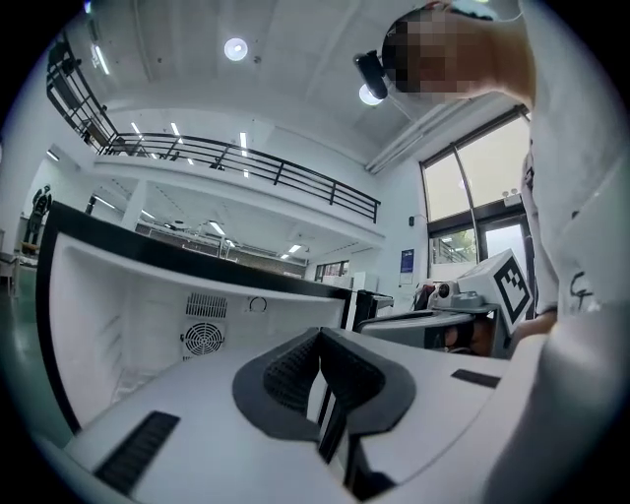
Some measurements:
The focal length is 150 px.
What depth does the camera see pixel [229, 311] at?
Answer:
0.30 meters.
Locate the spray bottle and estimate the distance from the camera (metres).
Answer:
I can't spot any spray bottle.
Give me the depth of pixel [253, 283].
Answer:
That's 0.15 meters.
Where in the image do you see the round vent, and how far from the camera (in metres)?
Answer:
[202, 341], 0.24 meters
